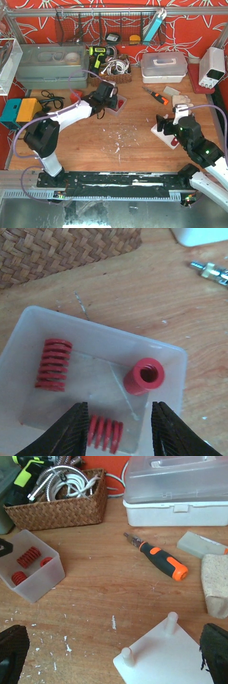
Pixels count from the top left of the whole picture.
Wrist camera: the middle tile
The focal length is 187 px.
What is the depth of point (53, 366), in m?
0.185
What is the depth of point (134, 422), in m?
0.202
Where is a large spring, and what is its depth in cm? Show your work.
Location: (53, 365)
Edge pixels: (49, 390), (59, 338)
Span in the image = √((59 − 49)² + (390 − 338)²) = 53 px
True span ≈ 5.2 cm
Depth = focal length × true span / span in the image = 187 × 5.2 / 53 = 18.3 cm
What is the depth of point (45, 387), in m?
0.177
